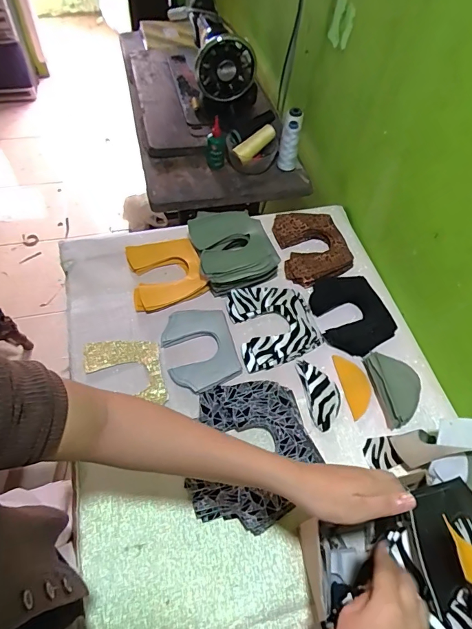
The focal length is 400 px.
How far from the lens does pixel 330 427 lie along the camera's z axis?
2.057ft

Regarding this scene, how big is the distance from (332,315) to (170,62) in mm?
960

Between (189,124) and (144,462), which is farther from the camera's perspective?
(189,124)

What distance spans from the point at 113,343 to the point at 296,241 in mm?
420

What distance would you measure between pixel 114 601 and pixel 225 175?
0.846m

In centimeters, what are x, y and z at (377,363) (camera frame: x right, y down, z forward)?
(23.1, 7.9, 65.5)

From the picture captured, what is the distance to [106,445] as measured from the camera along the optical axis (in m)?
0.367

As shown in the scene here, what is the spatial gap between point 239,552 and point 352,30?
0.936 m

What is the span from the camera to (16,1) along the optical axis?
2.036m

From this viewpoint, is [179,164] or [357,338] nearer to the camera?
[357,338]

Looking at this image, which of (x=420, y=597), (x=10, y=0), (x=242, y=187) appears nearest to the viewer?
(x=420, y=597)

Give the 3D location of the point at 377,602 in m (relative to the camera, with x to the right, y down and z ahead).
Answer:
(0.115, 0.234, 0.326)

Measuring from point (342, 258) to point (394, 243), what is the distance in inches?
3.89

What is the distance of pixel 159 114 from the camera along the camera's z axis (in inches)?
41.62

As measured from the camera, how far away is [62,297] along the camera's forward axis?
1.590 metres

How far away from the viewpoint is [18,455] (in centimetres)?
30.7

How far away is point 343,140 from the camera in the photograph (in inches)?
35.35

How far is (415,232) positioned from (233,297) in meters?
0.332

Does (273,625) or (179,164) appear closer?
(273,625)

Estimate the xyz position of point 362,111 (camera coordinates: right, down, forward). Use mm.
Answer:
(249, -402, 792)

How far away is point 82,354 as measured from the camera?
0.677 m

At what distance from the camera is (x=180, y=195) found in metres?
0.899

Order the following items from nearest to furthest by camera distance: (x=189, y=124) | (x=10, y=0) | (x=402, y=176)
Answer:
1. (x=402, y=176)
2. (x=189, y=124)
3. (x=10, y=0)
